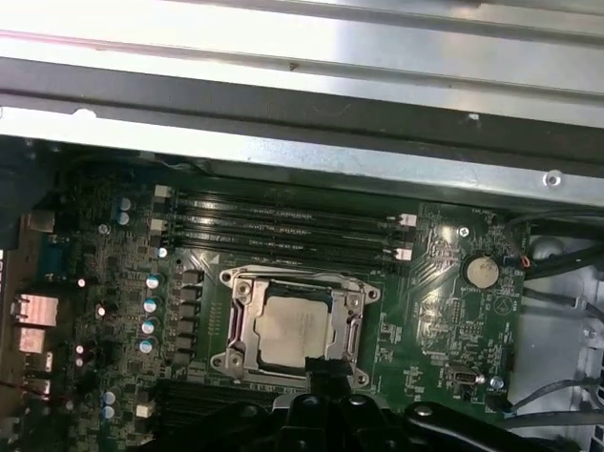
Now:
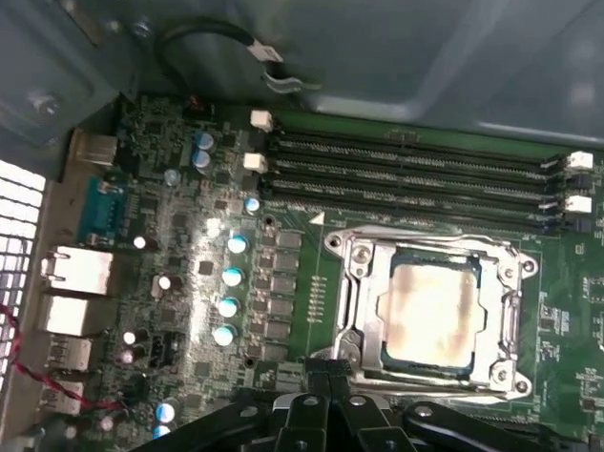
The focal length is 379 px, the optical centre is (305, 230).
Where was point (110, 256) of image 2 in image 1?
[57, 300]
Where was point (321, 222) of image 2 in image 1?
[216, 262]
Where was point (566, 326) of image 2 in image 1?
[399, 337]
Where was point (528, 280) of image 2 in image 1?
[371, 305]
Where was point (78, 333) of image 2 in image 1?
[40, 351]
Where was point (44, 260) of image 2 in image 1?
[12, 304]
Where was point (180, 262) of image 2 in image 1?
[115, 292]
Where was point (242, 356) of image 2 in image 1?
[163, 357]
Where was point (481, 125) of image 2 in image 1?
[339, 186]
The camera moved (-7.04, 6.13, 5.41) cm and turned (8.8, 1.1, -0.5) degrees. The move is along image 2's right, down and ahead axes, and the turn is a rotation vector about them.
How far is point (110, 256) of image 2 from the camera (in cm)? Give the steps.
In image 1: (57, 300)
Lens distortion: small
Without the rotation = (57, 300) rotated by (-8.8, -1.1, 0.5) degrees = (35, 361)
Disparity in y = 361 - 256 = 105 px
Pixels from centre = 361 - 230 = 131 px
Depth = (focal length × move down - pixels from centre × move ahead) / disparity = (379 × 6.13 - 131 × 5.41) / 105 = (2323.27 - 708.71) / 105 = 1614.56 / 105 = 15.4 cm
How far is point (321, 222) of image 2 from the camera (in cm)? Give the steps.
In image 1: (216, 262)
Lens distortion: small
Without the rotation = (216, 262) rotated by (-8.8, -1.1, 0.5) degrees = (205, 321)
Disparity in x = 205 - 321 = -116 px
Pixels from centre = 205 - 305 = -100 px
Depth = (focal length × move right - pixels from centre × move ahead) / disparity = (379 × (-7.04) - (-100) × 5.41) / (-116) = (-2668.16 - (-541)) / (-116) = -2127.16 / (-116) = 18.3 cm
